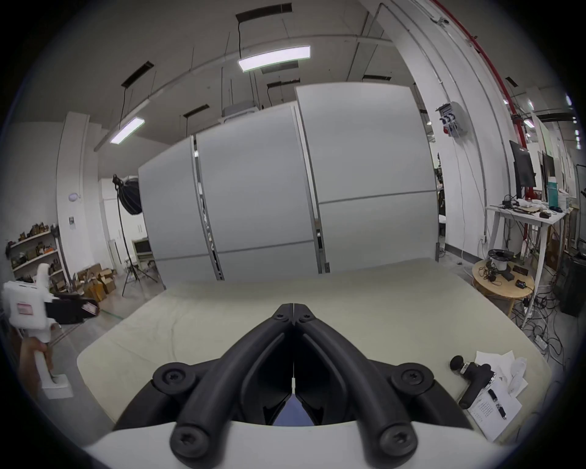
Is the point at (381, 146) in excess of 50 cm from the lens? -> Yes
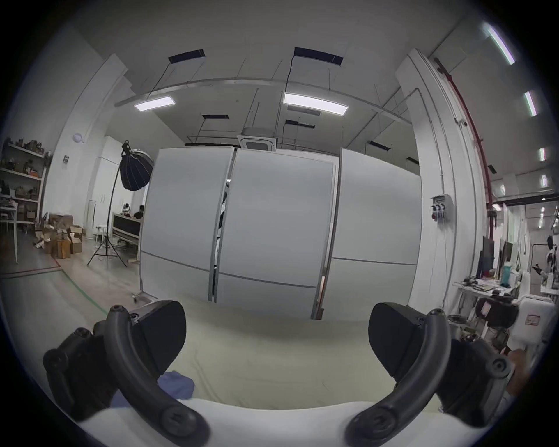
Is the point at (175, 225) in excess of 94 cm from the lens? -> Yes
